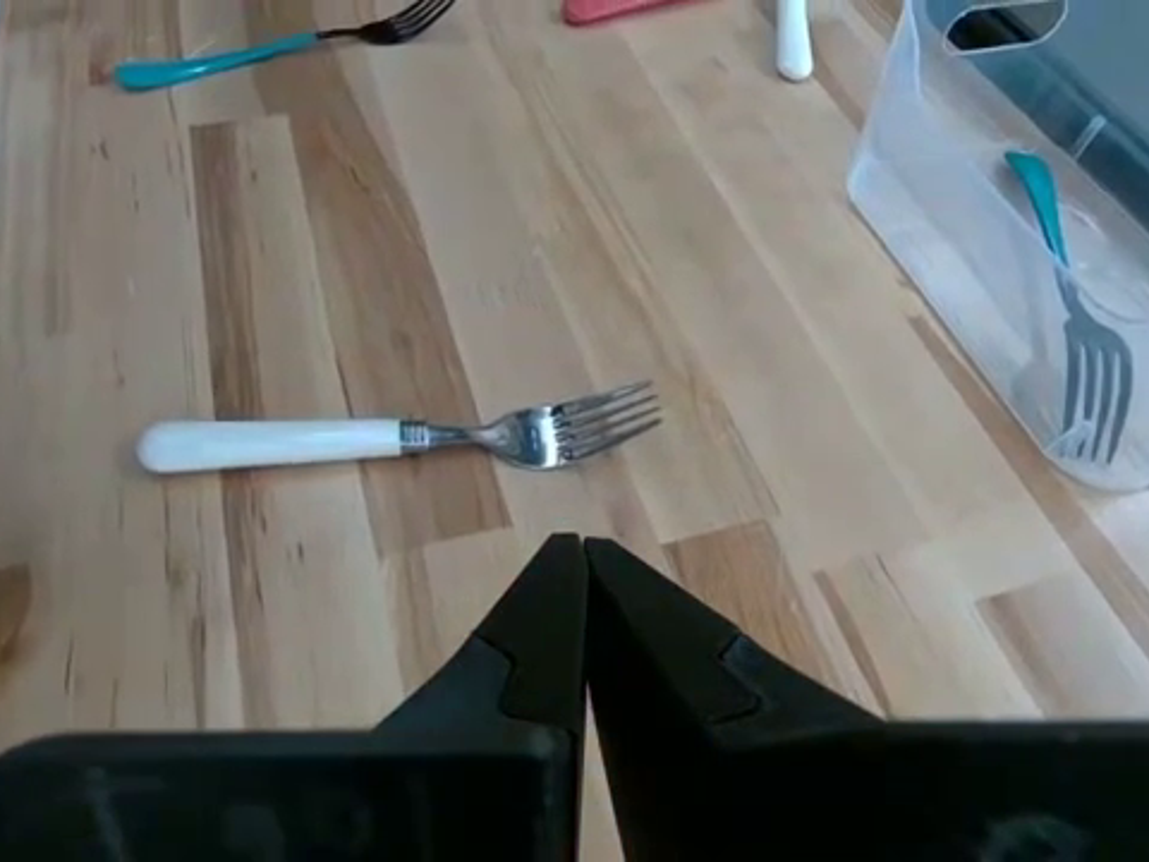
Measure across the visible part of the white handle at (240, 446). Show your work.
Actual span ≈ 8.4 cm
Opposite edges: (137, 448), (400, 444)
Span in the image = √((400 - 137)² + (448 - 444)²) = 263 px
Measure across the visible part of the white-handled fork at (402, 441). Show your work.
Actual span ≈ 17.3 cm
Opposite edges: (143, 463), (658, 421)
Span in the image = √((658 - 143)² + (463 - 421)²) = 517 px
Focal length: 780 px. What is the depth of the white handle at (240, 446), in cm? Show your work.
Depth = focal length · actual span / span in the image = 780 · 8.4 / 263 = 24.9 cm
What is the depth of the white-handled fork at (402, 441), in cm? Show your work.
Depth = focal length · actual span / span in the image = 780 · 17.3 / 517 = 26.1 cm
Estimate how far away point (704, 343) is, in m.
0.298
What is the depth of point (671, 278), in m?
0.315
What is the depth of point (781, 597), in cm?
24.2
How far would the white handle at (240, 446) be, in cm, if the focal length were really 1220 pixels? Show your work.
Depth = focal length · actual span / span in the image = 1220 · 8.4 / 263 = 39.0 cm
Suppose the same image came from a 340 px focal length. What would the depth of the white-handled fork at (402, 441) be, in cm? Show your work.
Depth = focal length · actual span / span in the image = 340 · 17.3 / 517 = 11.4 cm
